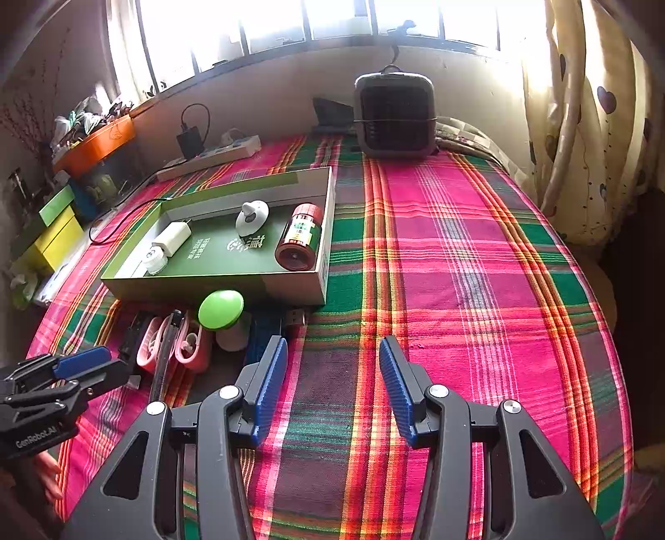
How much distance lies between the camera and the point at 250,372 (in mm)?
89

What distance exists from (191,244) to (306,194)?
0.141m

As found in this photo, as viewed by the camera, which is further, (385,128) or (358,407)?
(385,128)

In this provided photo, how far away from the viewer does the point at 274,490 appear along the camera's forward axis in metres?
0.099

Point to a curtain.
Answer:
[582, 125]

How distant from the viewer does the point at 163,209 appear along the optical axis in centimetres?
28.9

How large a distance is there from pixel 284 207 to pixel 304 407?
0.208 m

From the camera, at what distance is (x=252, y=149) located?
44.6cm

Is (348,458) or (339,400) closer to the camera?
(348,458)

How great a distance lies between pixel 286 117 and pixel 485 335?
55.0cm

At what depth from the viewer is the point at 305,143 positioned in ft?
1.462

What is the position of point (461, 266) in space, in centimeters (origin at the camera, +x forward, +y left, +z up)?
(18.7, -10.4, 1.0)

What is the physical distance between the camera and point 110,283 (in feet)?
0.623

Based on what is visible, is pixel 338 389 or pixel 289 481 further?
pixel 338 389

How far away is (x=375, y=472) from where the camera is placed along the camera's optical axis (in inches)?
4.02

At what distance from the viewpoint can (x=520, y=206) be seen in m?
0.236

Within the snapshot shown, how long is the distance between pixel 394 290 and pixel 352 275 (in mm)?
35

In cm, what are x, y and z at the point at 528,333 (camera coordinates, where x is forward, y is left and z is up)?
(13.7, -13.8, -3.8)
